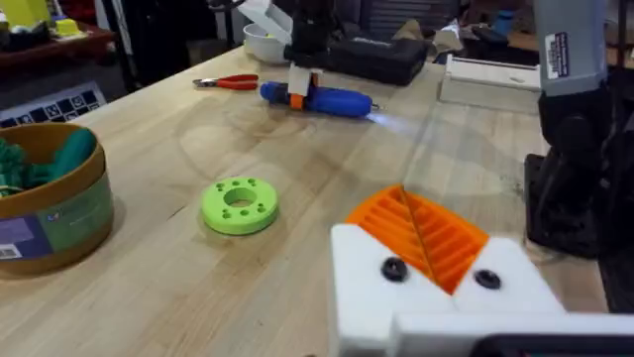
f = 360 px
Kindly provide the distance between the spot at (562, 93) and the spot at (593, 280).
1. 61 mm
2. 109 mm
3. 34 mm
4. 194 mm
4
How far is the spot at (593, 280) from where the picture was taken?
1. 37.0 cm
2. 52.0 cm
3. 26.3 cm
1
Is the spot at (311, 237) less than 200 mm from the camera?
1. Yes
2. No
2
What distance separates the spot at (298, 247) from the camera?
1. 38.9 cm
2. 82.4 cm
1
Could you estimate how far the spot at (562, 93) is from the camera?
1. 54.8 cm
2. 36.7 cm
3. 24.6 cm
2
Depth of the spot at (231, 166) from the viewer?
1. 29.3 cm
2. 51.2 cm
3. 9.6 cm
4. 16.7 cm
2
